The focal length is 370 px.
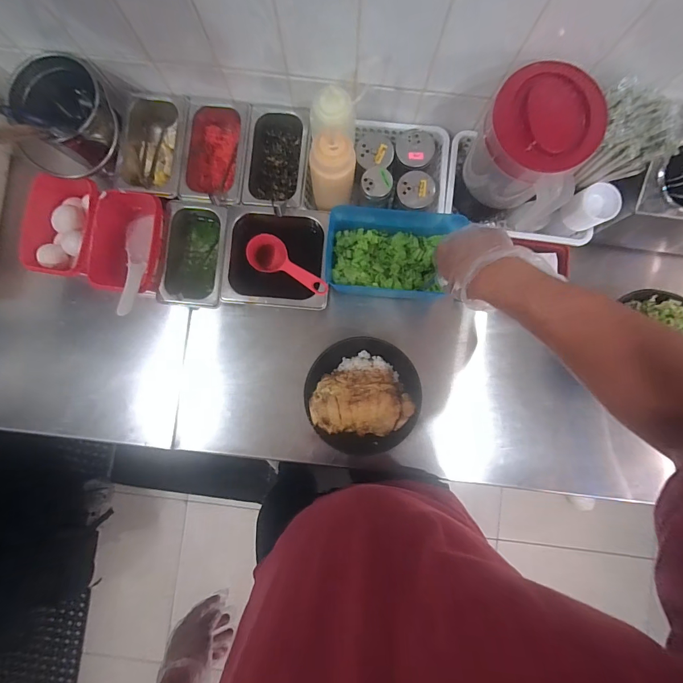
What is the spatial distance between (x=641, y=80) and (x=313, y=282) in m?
0.504

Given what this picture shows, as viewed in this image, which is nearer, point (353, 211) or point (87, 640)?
point (353, 211)

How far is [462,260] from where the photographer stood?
43.5cm

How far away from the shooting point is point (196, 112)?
60.6 cm

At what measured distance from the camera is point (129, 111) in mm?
615

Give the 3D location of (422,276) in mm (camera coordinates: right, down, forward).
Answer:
(139, -113, 632)

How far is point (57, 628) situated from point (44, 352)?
1299mm

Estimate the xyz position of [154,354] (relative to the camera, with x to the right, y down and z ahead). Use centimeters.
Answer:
(-34.1, 2.4, 66.7)

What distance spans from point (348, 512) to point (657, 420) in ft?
0.962

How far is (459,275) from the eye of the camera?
436 mm

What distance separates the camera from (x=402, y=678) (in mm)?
213

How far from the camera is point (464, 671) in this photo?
20.3 centimetres

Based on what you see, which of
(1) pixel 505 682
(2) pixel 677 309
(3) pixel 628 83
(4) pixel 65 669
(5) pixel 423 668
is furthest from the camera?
(4) pixel 65 669

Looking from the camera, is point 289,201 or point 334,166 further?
point 289,201

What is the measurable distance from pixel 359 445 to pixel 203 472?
3.443ft

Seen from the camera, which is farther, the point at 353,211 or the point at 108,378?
the point at 108,378

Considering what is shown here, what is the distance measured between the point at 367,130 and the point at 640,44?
363mm

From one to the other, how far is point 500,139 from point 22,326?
0.882 meters

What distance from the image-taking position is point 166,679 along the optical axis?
0.491m

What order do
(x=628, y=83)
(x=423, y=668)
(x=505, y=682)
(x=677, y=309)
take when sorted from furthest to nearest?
1. (x=677, y=309)
2. (x=628, y=83)
3. (x=423, y=668)
4. (x=505, y=682)

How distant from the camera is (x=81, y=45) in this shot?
1.737ft

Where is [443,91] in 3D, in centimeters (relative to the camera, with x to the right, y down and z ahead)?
(14.9, -36.5, 53.4)

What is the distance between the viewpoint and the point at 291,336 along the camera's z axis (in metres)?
0.664
